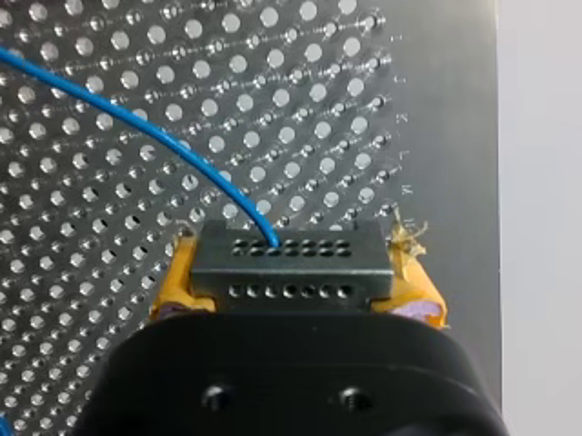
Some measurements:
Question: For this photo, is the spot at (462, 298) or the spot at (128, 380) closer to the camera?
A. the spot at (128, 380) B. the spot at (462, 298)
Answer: A. the spot at (128, 380)

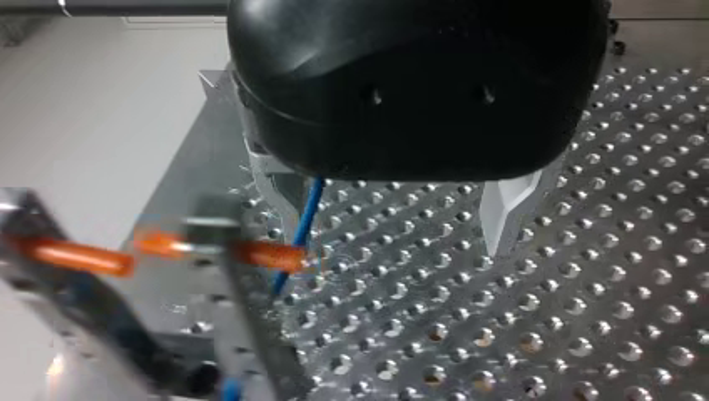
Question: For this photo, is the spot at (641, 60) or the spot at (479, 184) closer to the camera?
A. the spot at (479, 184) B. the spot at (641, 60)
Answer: A. the spot at (479, 184)

